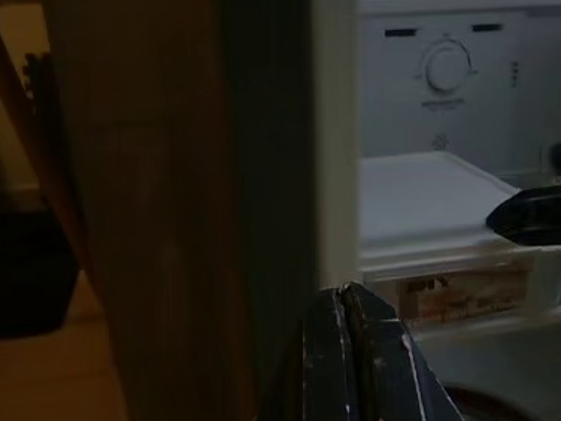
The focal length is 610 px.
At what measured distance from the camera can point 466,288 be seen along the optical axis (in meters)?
0.353

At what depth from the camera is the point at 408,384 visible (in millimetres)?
75

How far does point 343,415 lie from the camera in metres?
0.073

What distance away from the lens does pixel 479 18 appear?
0.516 meters

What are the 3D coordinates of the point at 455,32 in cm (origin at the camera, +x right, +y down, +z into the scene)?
(14.8, -15.0, 51.7)

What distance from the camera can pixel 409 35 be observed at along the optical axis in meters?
0.512

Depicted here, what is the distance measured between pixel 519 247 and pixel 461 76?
230 millimetres

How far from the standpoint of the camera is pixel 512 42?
528 mm

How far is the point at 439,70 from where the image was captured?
1.724 feet

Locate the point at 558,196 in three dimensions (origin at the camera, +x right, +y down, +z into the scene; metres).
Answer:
(0.139, -0.007, 0.299)

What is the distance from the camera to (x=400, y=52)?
1.692ft

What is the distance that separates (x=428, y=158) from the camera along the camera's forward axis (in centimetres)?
50.5

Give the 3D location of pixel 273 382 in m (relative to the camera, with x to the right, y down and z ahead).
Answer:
(-0.001, 0.024, 0.084)
